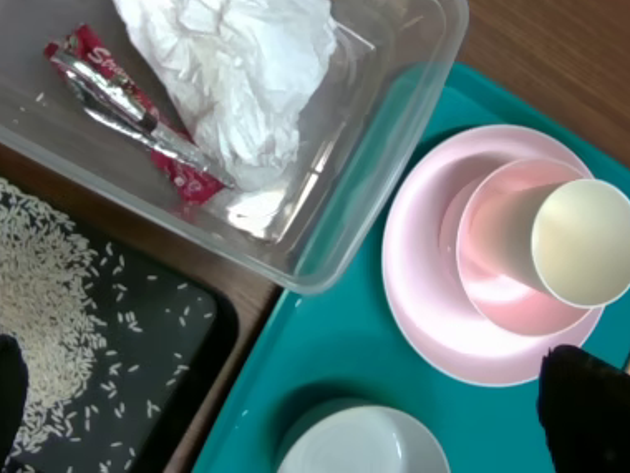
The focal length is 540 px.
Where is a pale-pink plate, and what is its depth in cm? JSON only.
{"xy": [484, 355], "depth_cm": 39.5}
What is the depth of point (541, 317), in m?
0.364
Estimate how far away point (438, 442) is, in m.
0.395
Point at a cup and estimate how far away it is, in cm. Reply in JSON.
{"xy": [557, 238], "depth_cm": 32.6}
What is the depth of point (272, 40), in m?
0.333
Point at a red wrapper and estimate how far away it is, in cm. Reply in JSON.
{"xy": [196, 185], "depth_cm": 34.3}
